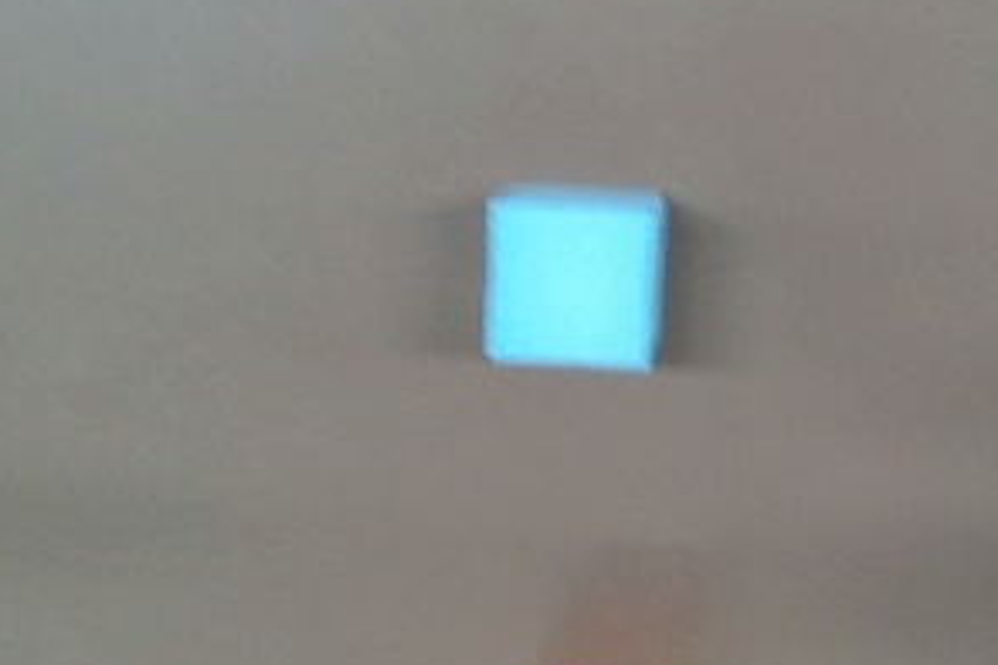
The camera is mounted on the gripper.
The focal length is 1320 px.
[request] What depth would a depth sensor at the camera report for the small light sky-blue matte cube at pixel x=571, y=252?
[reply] ~0.480 meters.
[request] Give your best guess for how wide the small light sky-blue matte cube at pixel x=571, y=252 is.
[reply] ~0.063 meters.
